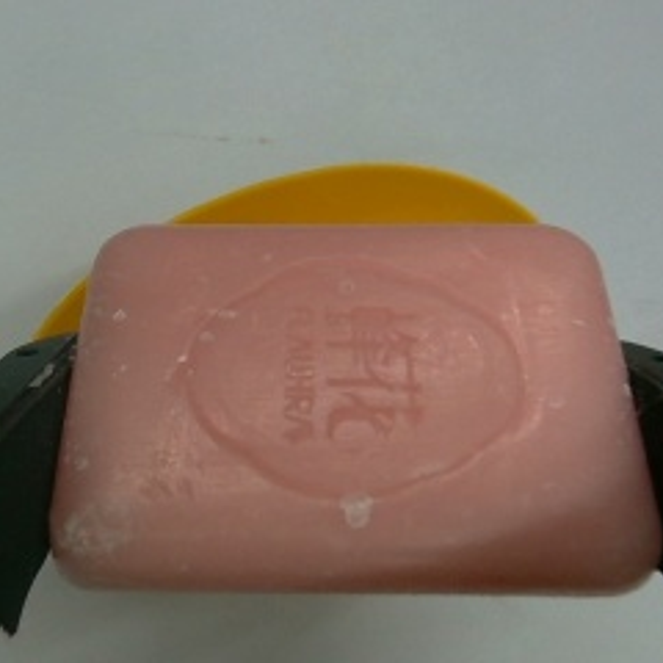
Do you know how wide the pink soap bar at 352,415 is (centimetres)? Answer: 4.8 centimetres
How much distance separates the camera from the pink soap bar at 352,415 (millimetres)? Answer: 74 millimetres
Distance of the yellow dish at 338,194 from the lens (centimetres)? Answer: 13.8 centimetres
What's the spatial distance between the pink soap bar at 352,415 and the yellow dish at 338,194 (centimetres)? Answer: 7.6 centimetres
